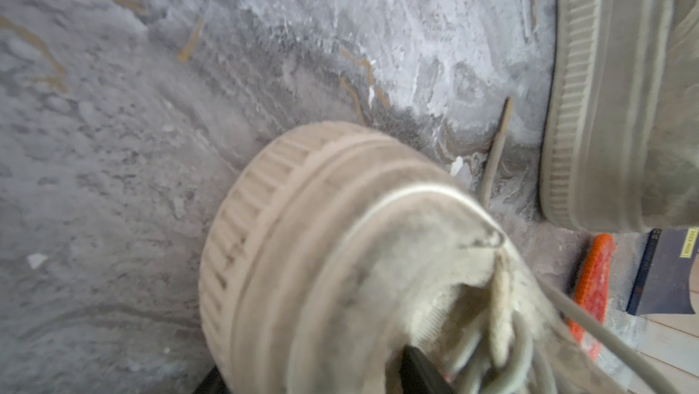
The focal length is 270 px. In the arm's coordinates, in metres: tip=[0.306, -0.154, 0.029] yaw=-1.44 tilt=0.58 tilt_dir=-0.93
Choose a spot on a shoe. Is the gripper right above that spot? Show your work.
Shoe: at (626, 144)
Going straight down, the gripper lands at: (301, 336)
Error right in the picture ≈ 0.168 m
Error up in the picture ≈ 0.071 m
Picture right, in the arm's axes = (cos(yaw), sin(yaw)) = (cos(-1.44), sin(-1.44)) = (0.130, -0.991)
Picture up, in the arm's axes = (-sin(yaw), cos(yaw)) = (0.991, 0.130)
Move = error right * picture right + error up * picture up = 0.168 * (0.130, -0.991) + 0.071 * (0.991, 0.130) = (0.092, -0.157) m
Target = tip + move = (0.306, -0.154) + (0.092, -0.157) = (0.398, -0.311) m
Length of the move = sqrt(0.092^2 + (-0.157)^2) = 0.182 m
Lined up (within 0.02 m)? 0.182 >= 0.02, so no
